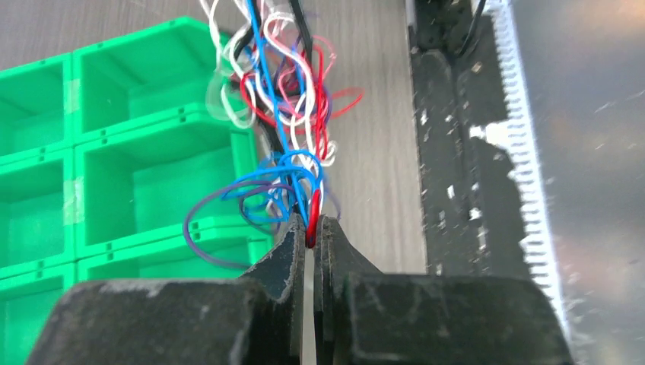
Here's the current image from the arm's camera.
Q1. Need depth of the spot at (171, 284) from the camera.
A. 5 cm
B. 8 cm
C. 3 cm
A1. C

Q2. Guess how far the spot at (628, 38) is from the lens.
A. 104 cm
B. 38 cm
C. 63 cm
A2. B

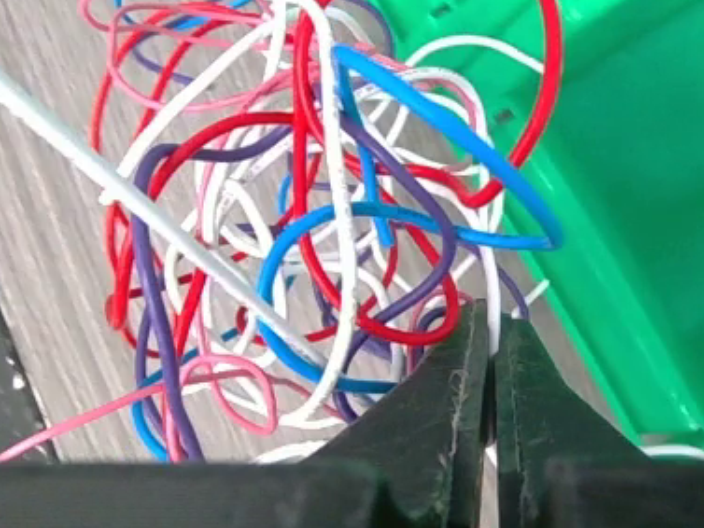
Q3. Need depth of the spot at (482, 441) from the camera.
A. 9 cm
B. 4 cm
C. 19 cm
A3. A

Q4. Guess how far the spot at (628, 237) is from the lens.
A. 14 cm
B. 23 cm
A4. B

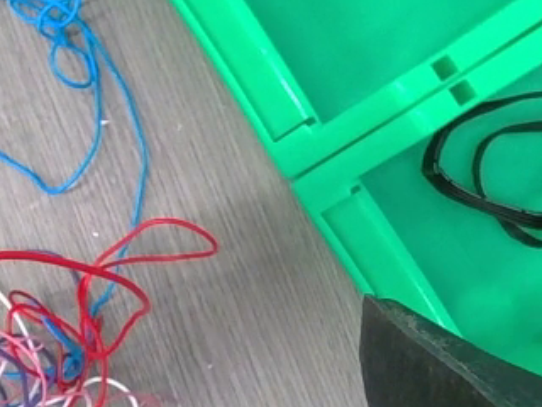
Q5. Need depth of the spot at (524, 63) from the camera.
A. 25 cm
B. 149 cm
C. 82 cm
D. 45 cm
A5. A

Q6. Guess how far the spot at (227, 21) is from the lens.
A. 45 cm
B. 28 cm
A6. B

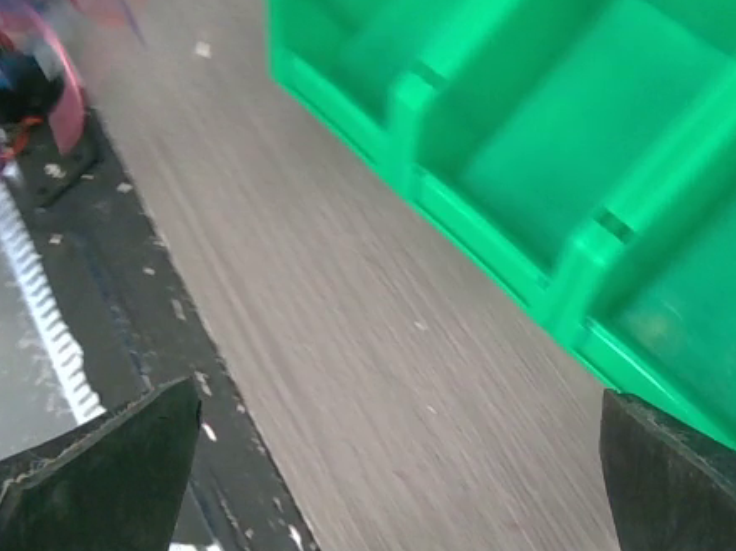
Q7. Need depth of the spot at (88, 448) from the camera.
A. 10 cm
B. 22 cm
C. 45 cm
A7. A

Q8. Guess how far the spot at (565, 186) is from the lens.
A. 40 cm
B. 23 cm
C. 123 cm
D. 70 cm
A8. A

